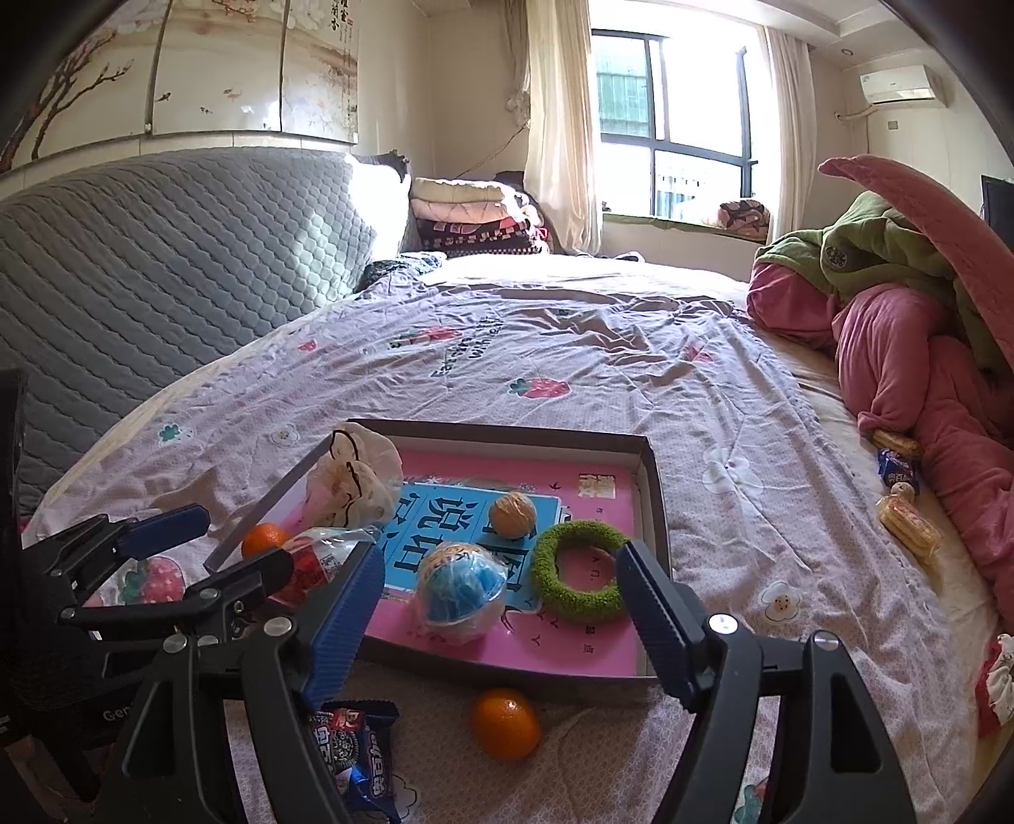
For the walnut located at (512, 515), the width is 34 mm.
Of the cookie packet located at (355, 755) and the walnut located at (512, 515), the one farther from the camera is the walnut.
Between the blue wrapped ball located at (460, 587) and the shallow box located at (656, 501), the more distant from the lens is the shallow box.
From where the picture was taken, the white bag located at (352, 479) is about 277 mm away.
